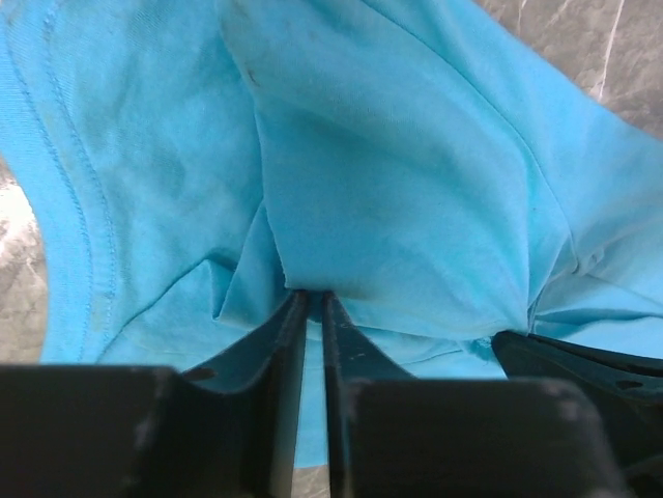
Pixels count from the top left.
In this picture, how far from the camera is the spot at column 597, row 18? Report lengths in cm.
15.7 cm.
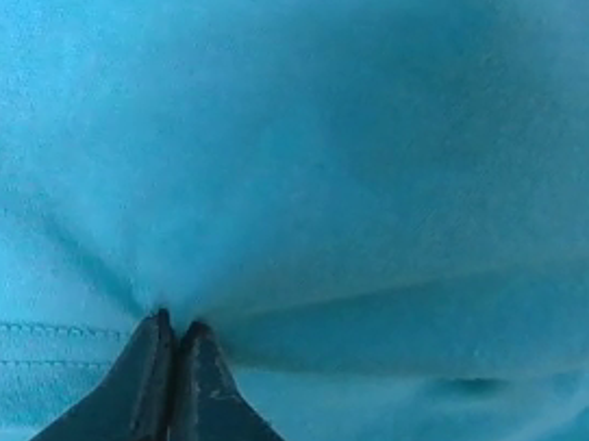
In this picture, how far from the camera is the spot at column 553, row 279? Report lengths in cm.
15.1 cm.
